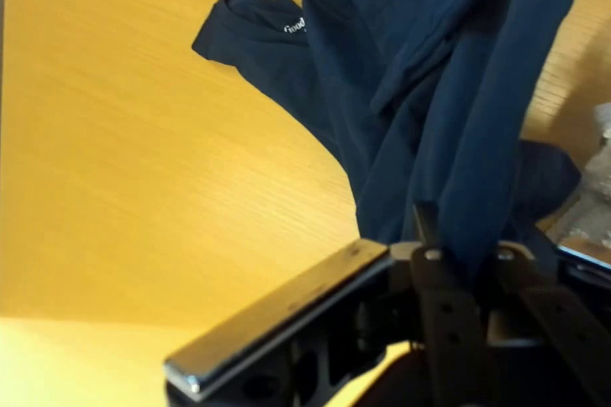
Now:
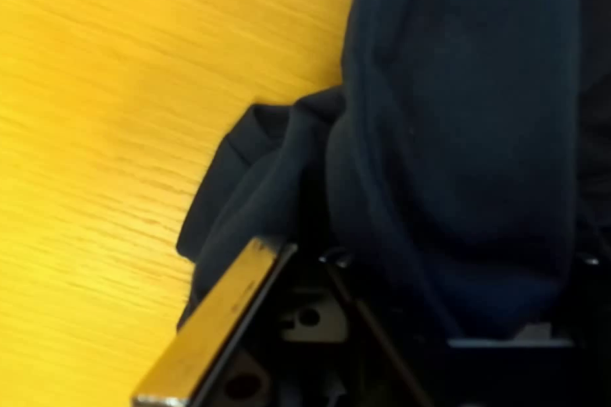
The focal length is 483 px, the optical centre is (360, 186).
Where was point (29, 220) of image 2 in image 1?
[197, 116]
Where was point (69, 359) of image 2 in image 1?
[209, 183]
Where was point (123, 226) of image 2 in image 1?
[232, 120]
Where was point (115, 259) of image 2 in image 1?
[229, 135]
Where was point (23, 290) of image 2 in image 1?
[193, 148]
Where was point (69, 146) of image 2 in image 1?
[213, 83]
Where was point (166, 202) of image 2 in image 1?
[249, 109]
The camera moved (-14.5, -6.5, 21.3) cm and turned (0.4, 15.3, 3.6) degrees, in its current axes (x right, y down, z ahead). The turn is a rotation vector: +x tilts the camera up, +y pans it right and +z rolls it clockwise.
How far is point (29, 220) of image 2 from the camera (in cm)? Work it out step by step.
Match in image 1: (197, 116)
Lens distortion: small
With the camera's turn undone = (197, 116) rotated by (-0.4, -15.3, -3.6) degrees = (30, 126)
Disparity in y = 126 - 220 = -94 px
Pixels from centre = 126 - 186 = -60 px
Depth = (focal length × move down - pixels from centre × move ahead) / disparity = (483 × (-6.5) - (-60) × 21.3) / (-94) = (-3139.5 - (-1278)) / (-94) = -1861.5 / (-94) = 19.8 cm
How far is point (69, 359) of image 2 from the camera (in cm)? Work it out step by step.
Match in image 1: (209, 183)
Lens distortion: small
With the camera's turn undone = (209, 183) rotated by (-0.4, -15.3, -3.6) degrees = (51, 201)
Disparity in y = 201 - 359 = -158 px
Pixels from centre = 201 - 186 = 15 px
Depth = (focal length × move down - pixels from centre × move ahead) / disparity = (483 × (-6.5) - 15 × 21.3) / (-158) = (-3139.5 - 319.5) / (-158) = -3459 / (-158) = 21.9 cm
